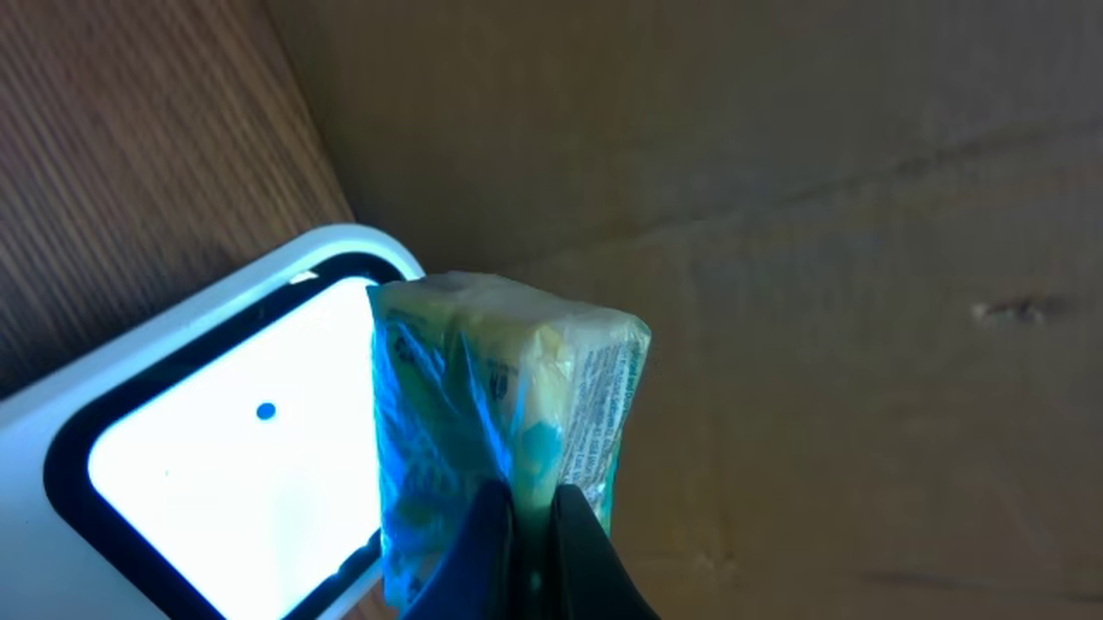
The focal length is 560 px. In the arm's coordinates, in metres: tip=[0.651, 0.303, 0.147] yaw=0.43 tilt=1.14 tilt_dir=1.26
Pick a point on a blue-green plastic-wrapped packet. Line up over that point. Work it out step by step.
Blue-green plastic-wrapped packet: at (502, 405)
Going straight down, the gripper lands at: (292, 500)
Gap right in the image: about -0.016 m, after correcting for the viewing angle (in raw pixels, the point is right of the landing spot)
Gap up in the image: about 0.016 m
Image right, in the arm's axes = (cos(yaw), sin(yaw)) = (cos(0.43), sin(0.43)) = (0.909, 0.417)
Image up, in the arm's axes = (-sin(yaw), cos(yaw)) = (-0.417, 0.909)
Move = gap right * image right + gap up * image up = -0.016 * (0.909, 0.417) + 0.016 * (-0.417, 0.909) = (-0.021, 0.008) m
Goal = tip + move = (0.651, 0.303) + (-0.021, 0.008) = (0.630, 0.311) m
Distance to move = sqrt((-0.021)^2 + 0.008^2) = 0.022 m
Lined up already (within 0.02 m)? 0.022 >= 0.02, so no
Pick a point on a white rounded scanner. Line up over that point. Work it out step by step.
White rounded scanner: at (192, 465)
Going straight down, the gripper lands at: (292, 500)
Gap right in the image: about -0.023 m
Gap up in the image: about 0.007 m
Image right, in the arm's axes = (cos(yaw), sin(yaw)) = (cos(0.43), sin(0.43)) = (0.909, 0.417)
Image up, in the arm's axes = (-sin(yaw), cos(yaw)) = (-0.417, 0.909)
Move = gap right * image right + gap up * image up = -0.023 * (0.909, 0.417) + 0.007 * (-0.417, 0.909) = (-0.024, -0.003) m
Goal = tip + move = (0.651, 0.303) + (-0.024, -0.003) = (0.627, 0.300) m
Distance to move = sqrt((-0.024)^2 + (-0.003)^2) = 0.024 m
Lined up already (within 0.02 m)? 0.024 >= 0.02, so no
